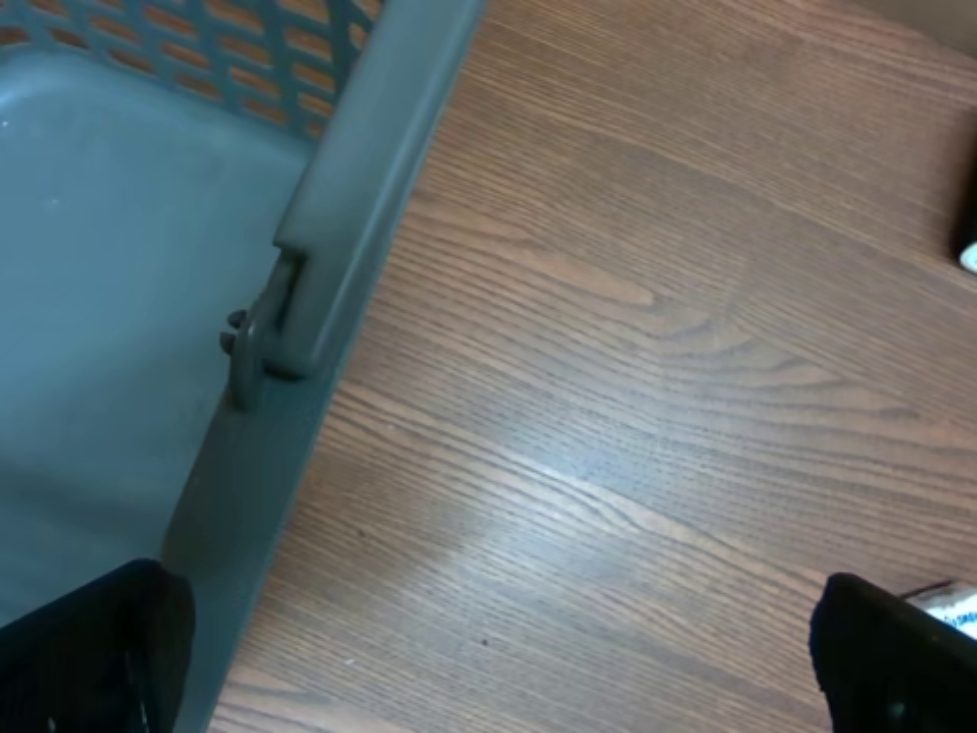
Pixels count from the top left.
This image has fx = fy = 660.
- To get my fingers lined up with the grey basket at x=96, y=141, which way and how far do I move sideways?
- Left by 23.0 cm
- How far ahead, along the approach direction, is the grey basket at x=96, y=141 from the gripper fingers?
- Around 32.6 cm
